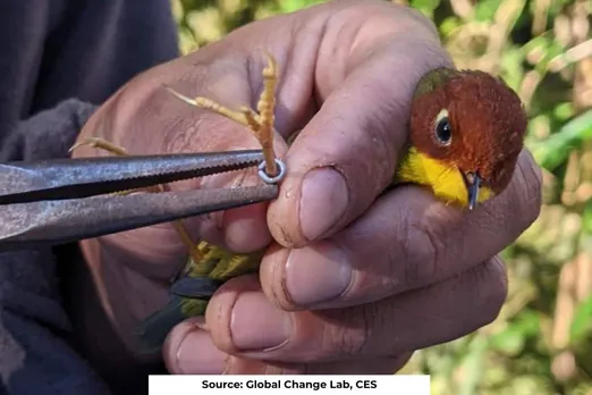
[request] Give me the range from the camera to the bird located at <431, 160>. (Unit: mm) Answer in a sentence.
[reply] The bird located at <431, 160> sits about 272 mm away.
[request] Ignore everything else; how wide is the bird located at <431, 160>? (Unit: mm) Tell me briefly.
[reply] Around 36 mm across.
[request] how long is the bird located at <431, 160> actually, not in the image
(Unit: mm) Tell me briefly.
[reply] 90 mm end to end.
